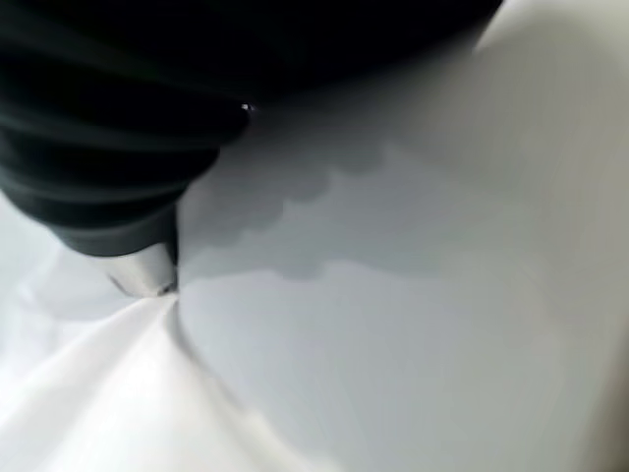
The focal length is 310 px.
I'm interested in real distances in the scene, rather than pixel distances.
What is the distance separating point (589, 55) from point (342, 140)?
0.092 meters

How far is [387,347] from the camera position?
97 millimetres

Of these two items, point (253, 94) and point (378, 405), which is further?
point (378, 405)

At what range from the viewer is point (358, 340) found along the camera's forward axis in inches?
3.90

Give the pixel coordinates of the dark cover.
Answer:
(128, 118)

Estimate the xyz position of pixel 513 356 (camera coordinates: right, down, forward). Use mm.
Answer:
(63, 31, 92)

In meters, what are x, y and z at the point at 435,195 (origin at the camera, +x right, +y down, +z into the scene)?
(0.047, -0.019, 0.107)

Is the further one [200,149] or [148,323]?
[148,323]

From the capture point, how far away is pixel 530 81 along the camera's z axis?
11.2 cm

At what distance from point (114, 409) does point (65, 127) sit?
102mm

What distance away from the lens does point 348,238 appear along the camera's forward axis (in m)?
0.105

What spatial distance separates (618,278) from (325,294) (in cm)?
8.8

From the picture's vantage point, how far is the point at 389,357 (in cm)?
9.7

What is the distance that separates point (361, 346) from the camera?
0.098m

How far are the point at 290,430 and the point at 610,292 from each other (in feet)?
0.342

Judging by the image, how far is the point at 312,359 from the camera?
3.96 inches

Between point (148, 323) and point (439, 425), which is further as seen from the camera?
point (148, 323)

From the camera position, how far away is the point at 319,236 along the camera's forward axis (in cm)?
10.6
